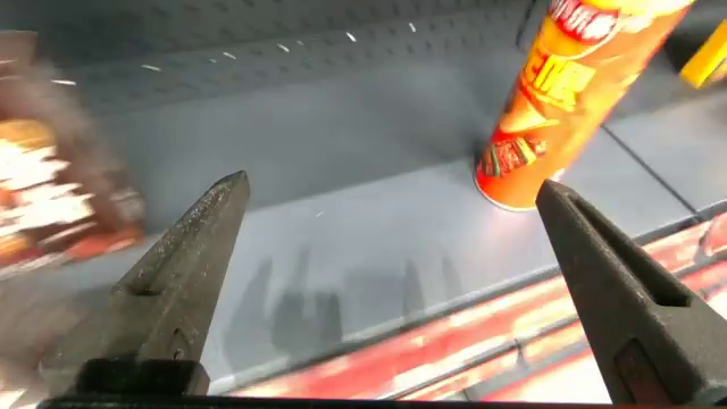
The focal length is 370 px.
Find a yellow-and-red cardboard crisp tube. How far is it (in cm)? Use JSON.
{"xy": [602, 35], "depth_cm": 20.0}
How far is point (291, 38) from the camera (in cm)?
37.9
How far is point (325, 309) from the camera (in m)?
0.260
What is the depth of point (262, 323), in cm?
25.0
